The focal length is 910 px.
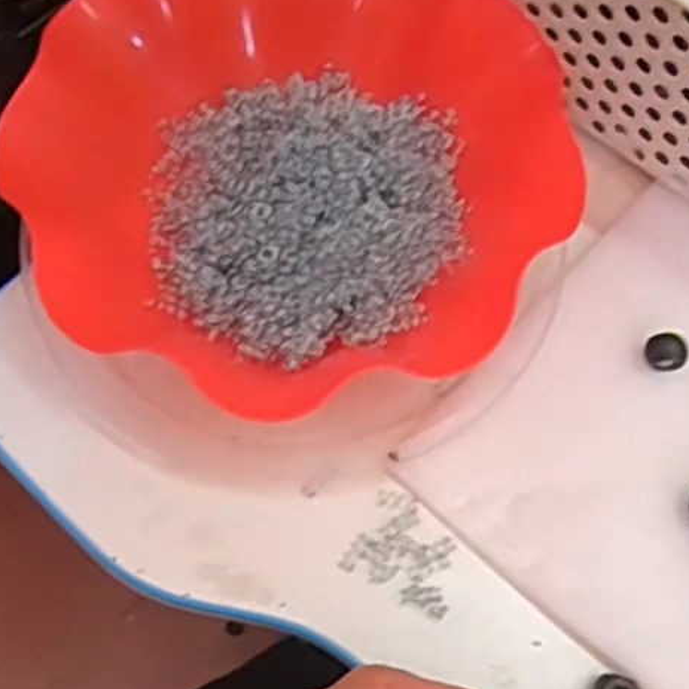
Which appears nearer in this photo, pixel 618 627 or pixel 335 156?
pixel 618 627

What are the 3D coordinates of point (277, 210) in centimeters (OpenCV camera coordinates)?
(-2.9, -5.8, 40.0)

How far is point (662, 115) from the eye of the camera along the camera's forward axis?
39.4cm

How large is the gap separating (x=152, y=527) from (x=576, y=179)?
22.2 cm

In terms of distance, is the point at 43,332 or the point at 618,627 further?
the point at 43,332

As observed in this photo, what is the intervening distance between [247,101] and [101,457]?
177mm

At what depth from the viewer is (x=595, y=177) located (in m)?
0.442

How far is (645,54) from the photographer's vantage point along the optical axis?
374 millimetres

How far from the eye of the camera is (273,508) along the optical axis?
14.82 inches

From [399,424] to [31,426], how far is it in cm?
15.7

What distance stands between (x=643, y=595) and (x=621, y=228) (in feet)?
0.545

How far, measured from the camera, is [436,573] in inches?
14.30

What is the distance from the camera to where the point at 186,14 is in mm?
433

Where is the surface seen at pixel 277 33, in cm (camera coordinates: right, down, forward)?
(-3.2, -15.0, 44.7)

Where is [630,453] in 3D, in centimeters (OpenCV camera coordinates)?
(11.7, 4.5, 37.5)

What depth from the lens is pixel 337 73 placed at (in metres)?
0.442

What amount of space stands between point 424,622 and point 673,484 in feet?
0.376

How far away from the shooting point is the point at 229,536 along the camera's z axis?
0.374 meters

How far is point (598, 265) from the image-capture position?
41.2cm

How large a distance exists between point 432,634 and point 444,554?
0.032 m

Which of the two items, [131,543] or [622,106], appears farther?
[622,106]
